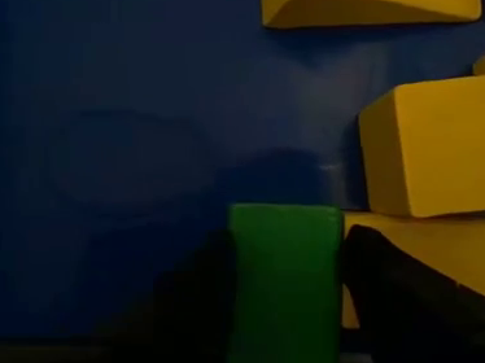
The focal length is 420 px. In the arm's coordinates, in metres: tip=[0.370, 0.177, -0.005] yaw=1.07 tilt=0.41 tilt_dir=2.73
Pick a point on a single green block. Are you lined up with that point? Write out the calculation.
Single green block: at (283, 296)
Spot straight below the gripper: (298, 248)
Offset right in the image ~ -0.004 m
Offset up in the image ~ -0.009 m
Image right, in the arm's axes = (cos(yaw), sin(yaw)) = (cos(1.07), sin(1.07)) = (0.480, 0.877)
Image up, in the arm's axes = (-sin(yaw), cos(yaw)) = (-0.877, 0.480)
Move = offset right * image right + offset up * image up = -0.004 * (0.480, 0.877) + (-0.009) * (-0.877, 0.480) = (0.006, -0.008) m
Goal = tip + move = (0.370, 0.177) + (0.006, -0.008) = (0.376, 0.169) m
Length of the move = sqrt(0.006**2 + (-0.008)**2) = 0.010 m
Lined up (within 0.02 m)? 0.010 < 0.02, so yes
